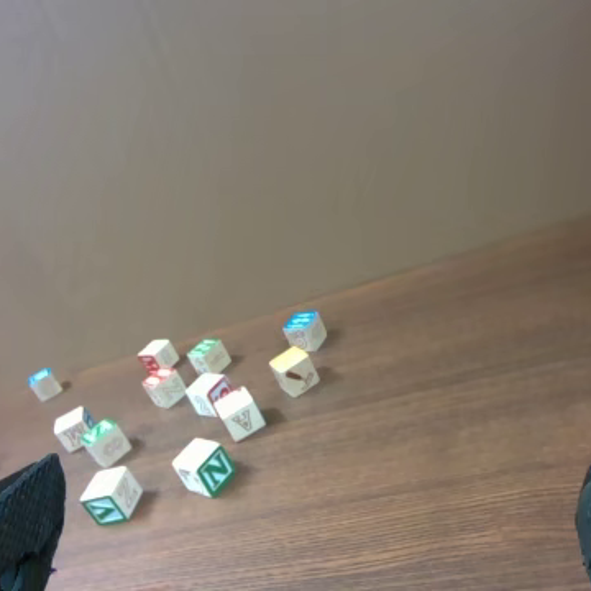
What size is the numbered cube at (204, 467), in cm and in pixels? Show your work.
True size ≈ 4.1 cm
Opposite edges: (186, 486), (224, 448)
Size in the image = sqrt((224 - 186)^2 + (486 - 448)^2) = 54 px
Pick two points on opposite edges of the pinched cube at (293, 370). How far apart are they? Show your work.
True size ≈ 4.0 cm
Opposite edges: (282, 353), (307, 389)
Size in the image = sqrt((307 - 282)^2 + (389 - 353)^2) = 44 px
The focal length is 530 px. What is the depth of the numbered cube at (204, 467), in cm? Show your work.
Distance from the camera = focal length * true size / size in the image = 530 * 4.1 / 54 = 40.2 cm
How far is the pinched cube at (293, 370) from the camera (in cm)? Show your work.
Distance from the camera = focal length * true size / size in the image = 530 * 4.0 / 44 = 48.2 cm
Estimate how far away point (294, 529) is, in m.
0.344
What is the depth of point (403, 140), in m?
0.559
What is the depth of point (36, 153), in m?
0.606
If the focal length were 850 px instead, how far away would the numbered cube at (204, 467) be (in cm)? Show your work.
Distance from the camera = focal length * true size / size in the image = 850 * 4.1 / 54 = 64.5 cm
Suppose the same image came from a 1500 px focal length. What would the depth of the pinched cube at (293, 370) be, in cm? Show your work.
Distance from the camera = focal length * true size / size in the image = 1500 * 4.0 / 44 = 136.4 cm
